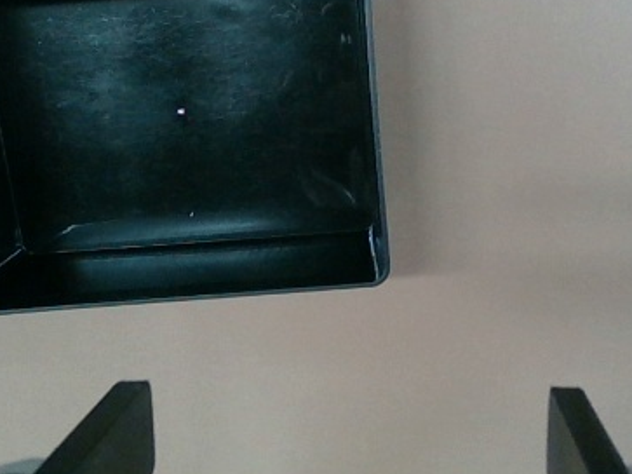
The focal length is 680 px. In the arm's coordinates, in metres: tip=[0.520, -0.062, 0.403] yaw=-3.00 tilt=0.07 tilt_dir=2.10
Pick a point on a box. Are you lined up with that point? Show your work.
Box: at (136, 128)
Spot straight below the gripper: (370, 158)
Gap right in the picture ≈ -0.193 m
Gap up in the picture ≈ 0.015 m
Picture right, in the arm's axes = (cos(yaw), sin(yaw)) = (cos(-3.00), sin(-3.00)) = (-0.990, -0.141)
Picture up, in the arm's axes = (-sin(yaw), cos(yaw)) = (0.141, -0.990)
Move = gap right × picture right + gap up × picture up = -0.193 × (-0.990, -0.141) + 0.015 × (0.141, -0.990) = (0.193, 0.012) m
New position = tip + move = (0.520, -0.062) + (0.193, 0.012) = (0.713, -0.050) m
Length of the move = √(0.193² + 0.012²) = 0.193 m
Lined up (within 0.02 m)? 0.193 ≥ 0.02, so no
